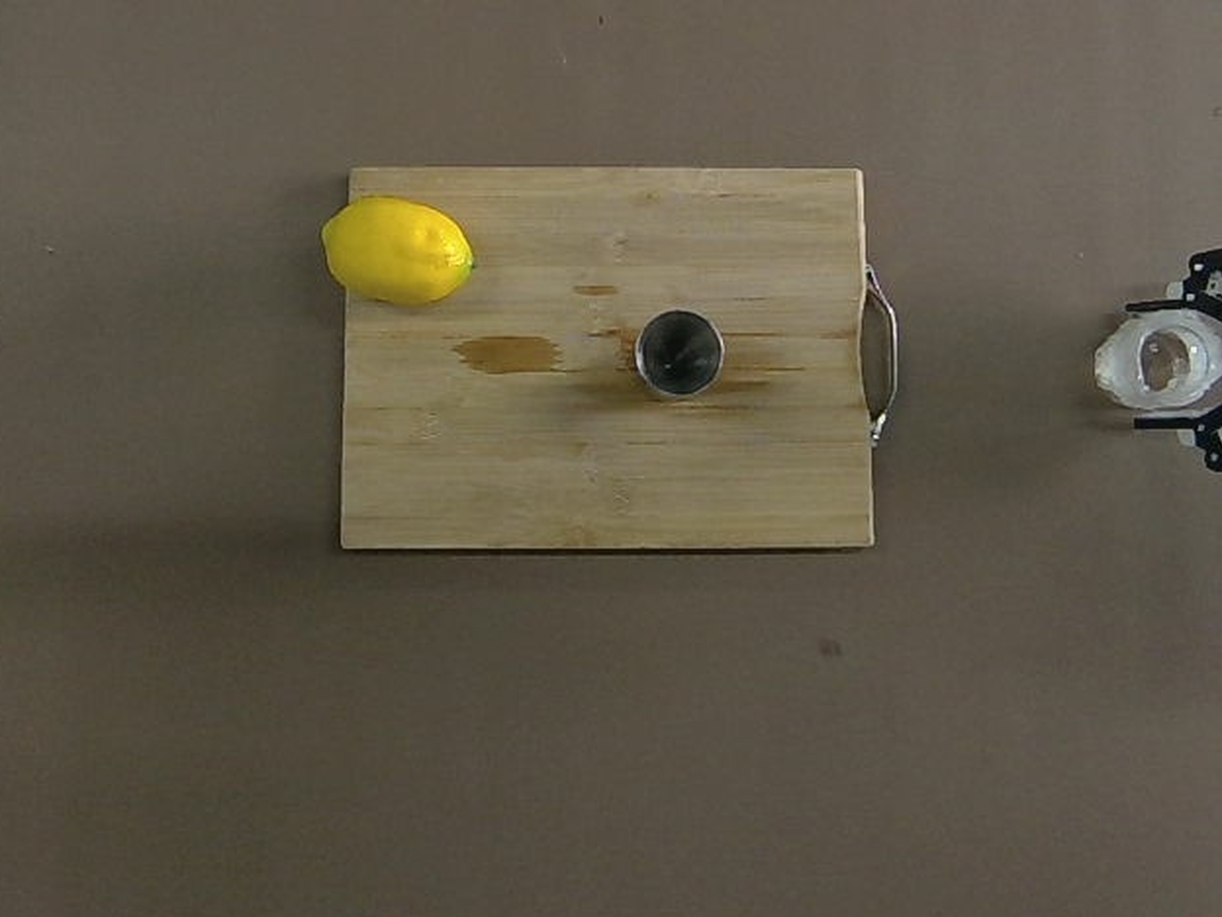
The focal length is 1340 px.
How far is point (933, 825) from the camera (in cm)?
83.4
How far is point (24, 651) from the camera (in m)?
0.84
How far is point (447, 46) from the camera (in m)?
0.90
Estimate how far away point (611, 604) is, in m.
0.85
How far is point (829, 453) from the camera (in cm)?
84.9
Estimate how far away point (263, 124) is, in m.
0.89
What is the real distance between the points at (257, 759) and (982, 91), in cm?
63.4
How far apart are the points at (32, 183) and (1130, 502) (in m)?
0.74
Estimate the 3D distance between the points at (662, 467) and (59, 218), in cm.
42.7
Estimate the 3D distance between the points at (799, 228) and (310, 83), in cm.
33.7
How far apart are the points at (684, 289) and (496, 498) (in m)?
0.18
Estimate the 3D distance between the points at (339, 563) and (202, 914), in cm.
22.4
